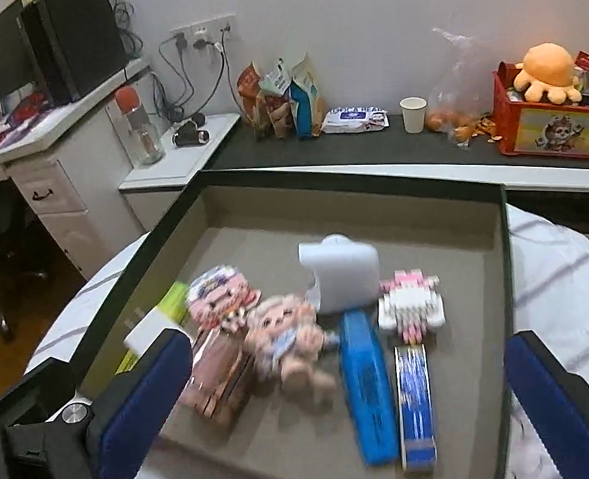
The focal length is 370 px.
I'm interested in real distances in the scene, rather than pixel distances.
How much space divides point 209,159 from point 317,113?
35.5cm

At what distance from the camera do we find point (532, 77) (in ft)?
2.432

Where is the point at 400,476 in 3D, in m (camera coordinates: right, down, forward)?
(0.057, 0.141, 0.182)

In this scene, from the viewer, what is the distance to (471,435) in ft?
0.611

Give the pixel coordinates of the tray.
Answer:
[503,298]

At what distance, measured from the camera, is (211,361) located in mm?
223

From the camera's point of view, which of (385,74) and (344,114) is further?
(344,114)

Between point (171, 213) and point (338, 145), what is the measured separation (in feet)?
2.556

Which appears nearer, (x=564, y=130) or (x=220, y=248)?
(x=220, y=248)

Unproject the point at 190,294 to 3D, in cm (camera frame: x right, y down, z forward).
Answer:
(-8.4, 4.4, 29.1)

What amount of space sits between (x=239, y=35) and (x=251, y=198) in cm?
92.6

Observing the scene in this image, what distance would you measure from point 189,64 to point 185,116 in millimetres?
215

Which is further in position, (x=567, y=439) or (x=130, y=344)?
(x=130, y=344)

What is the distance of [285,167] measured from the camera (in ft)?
3.313

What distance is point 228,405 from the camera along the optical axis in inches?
8.59

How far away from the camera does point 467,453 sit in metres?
0.180

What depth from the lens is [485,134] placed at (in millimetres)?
933

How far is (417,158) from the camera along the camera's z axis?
91.5 cm
